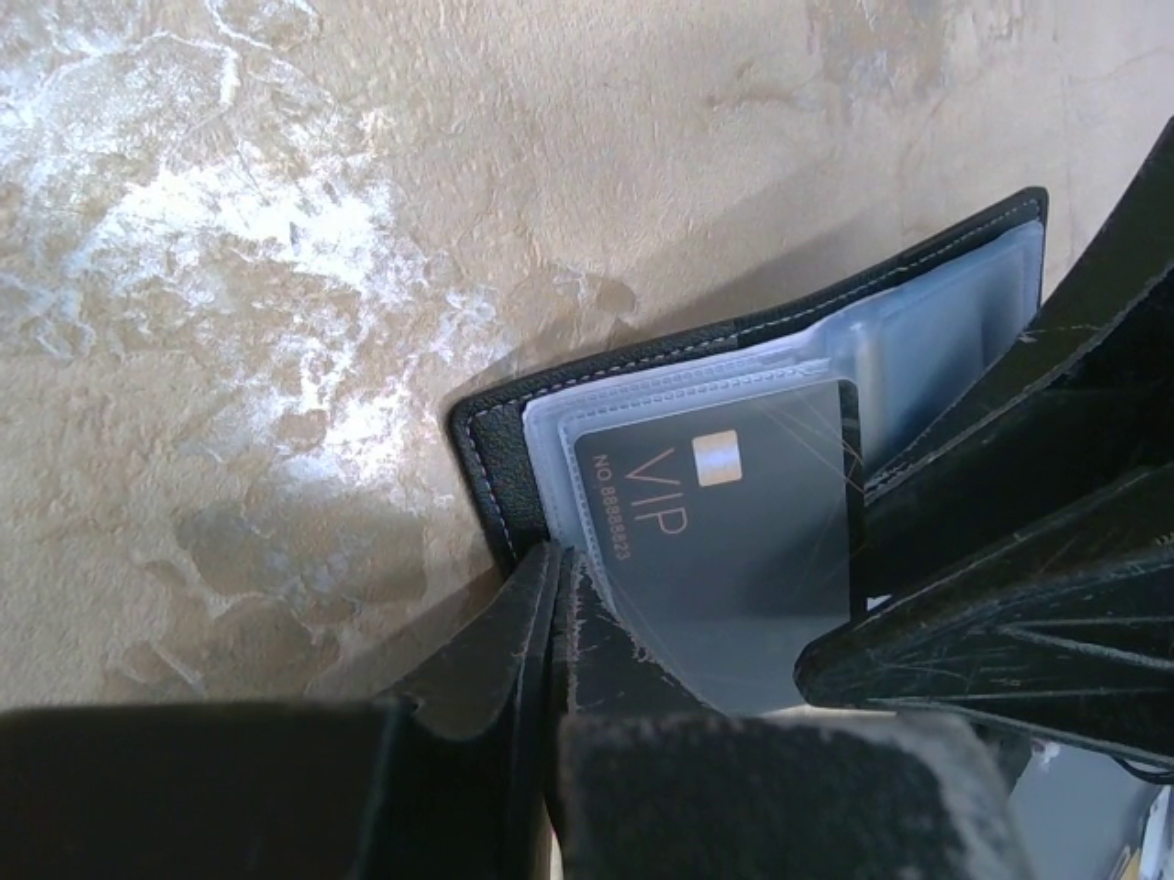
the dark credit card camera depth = 144 millimetres
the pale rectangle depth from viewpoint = 140 millimetres
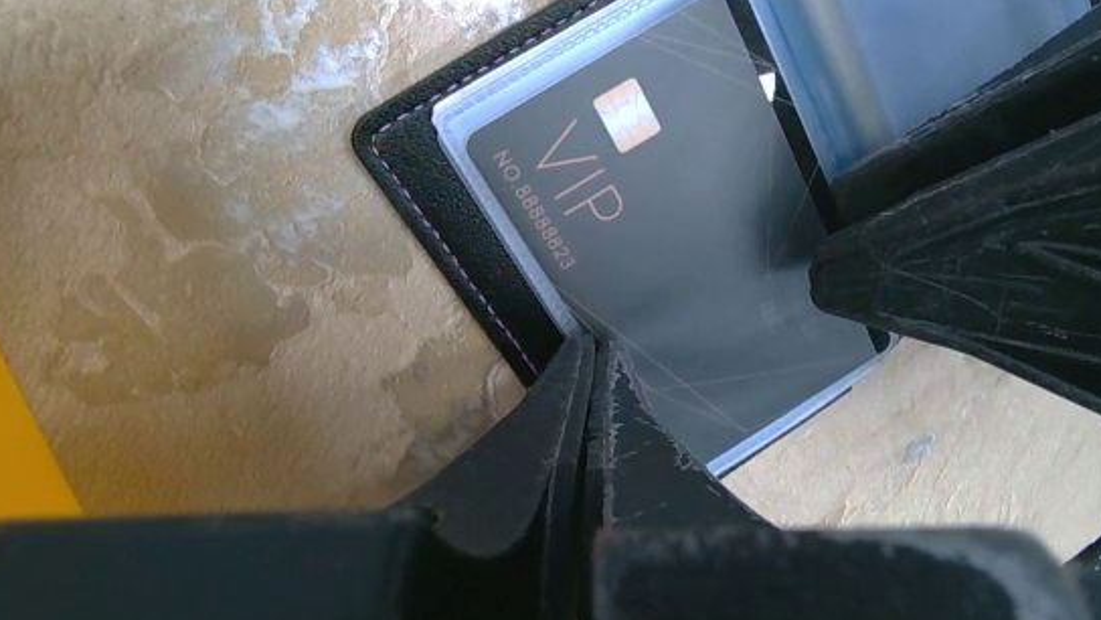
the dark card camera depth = 145 millimetres
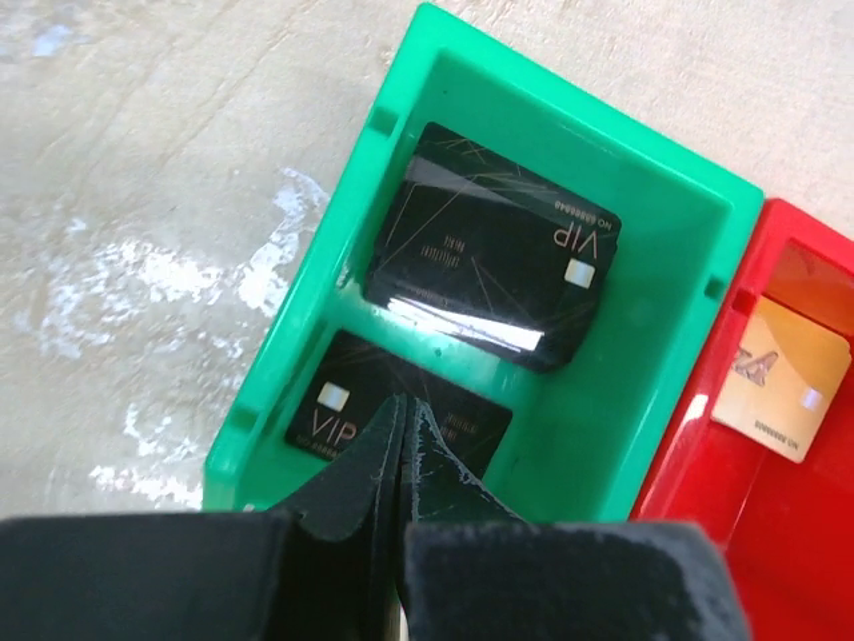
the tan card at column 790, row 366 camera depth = 223 millimetres
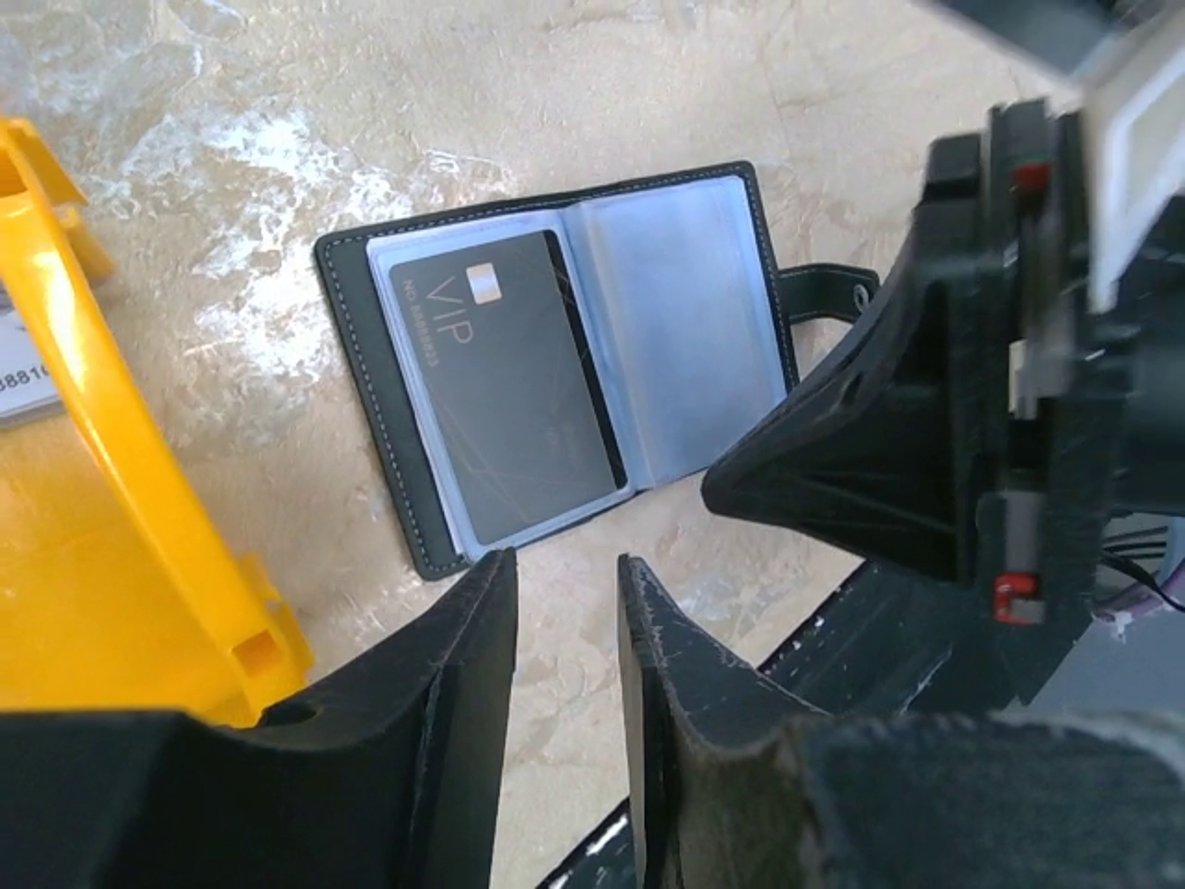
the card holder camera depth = 225 millimetres
